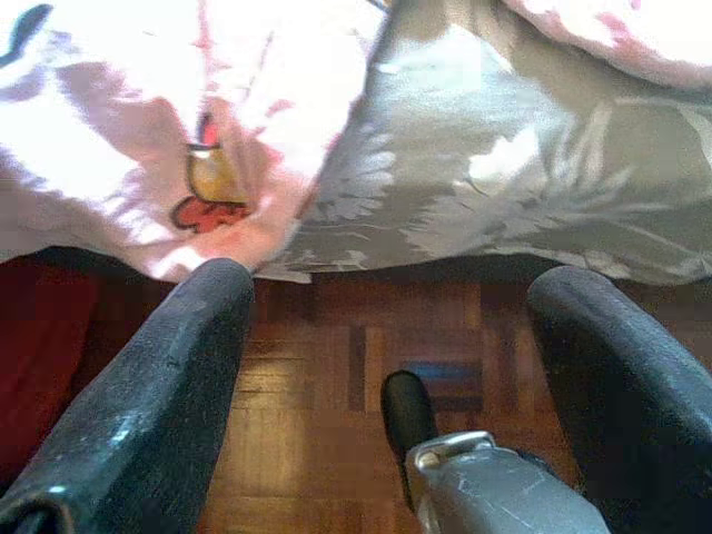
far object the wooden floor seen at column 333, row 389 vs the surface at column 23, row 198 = wooden floor seen at column 333, row 389
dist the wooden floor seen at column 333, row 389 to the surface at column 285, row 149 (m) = 0.524
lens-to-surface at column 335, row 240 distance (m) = 0.373
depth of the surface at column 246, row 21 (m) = 0.224
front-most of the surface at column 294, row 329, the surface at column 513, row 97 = surface at column 513, row 97
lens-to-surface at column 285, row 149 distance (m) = 0.225
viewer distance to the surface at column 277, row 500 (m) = 0.664
